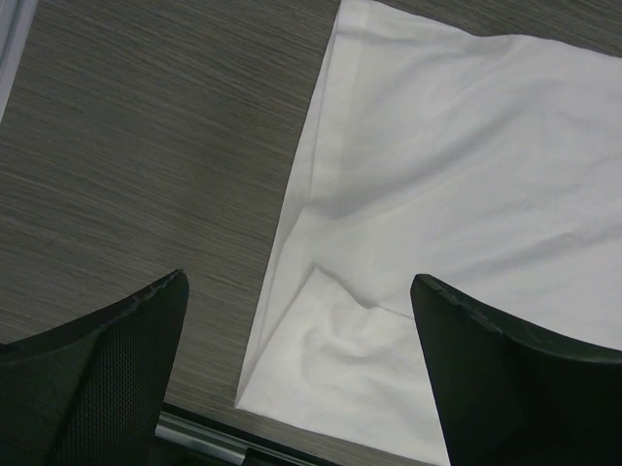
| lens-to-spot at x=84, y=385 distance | 7.9 cm |
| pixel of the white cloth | x=466, y=175 |
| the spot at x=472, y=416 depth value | 9.9 cm |
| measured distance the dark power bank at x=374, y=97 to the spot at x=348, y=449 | Not in view |
